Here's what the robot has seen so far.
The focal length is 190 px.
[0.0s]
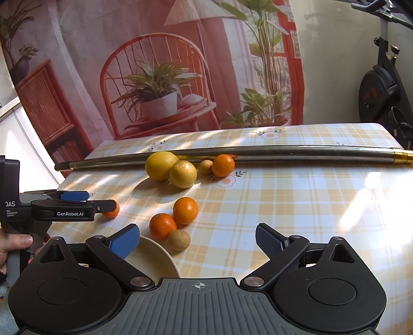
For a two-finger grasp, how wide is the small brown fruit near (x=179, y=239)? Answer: 2.7 cm.
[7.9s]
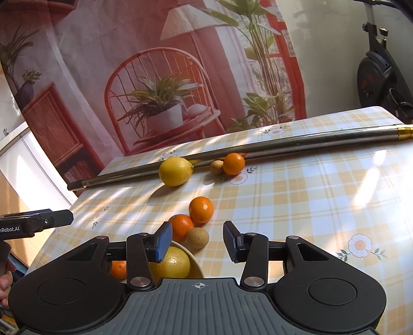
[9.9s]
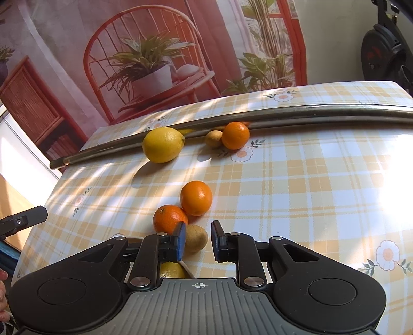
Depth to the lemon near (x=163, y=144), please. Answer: 26.2 cm.
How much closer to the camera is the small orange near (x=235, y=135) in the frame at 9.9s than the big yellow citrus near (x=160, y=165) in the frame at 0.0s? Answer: 8.6 cm.
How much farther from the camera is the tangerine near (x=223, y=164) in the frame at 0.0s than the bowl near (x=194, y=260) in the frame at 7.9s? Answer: 11.8 cm.
